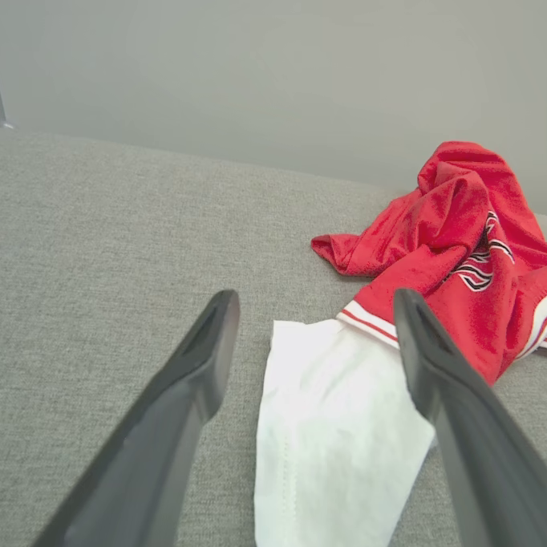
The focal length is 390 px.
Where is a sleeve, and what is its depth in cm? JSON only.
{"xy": [333, 433], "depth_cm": 17.3}
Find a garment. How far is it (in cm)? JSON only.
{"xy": [469, 257], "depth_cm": 28.7}
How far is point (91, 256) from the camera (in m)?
0.244
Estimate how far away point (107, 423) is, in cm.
17.1
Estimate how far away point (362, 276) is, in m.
0.279
